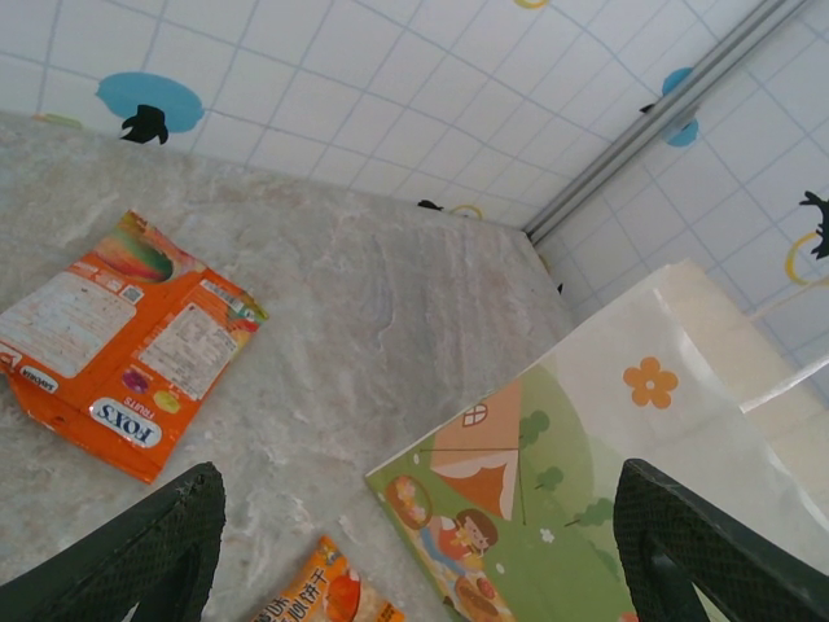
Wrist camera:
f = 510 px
[request] Camera view: the orange-white packet at 117,350 left or right of the gripper?
[reply] left
[request] Forward distance along the approach axis, fingertips to the orange-white packet at 117,350? In mm, please.
[reply] 209 mm
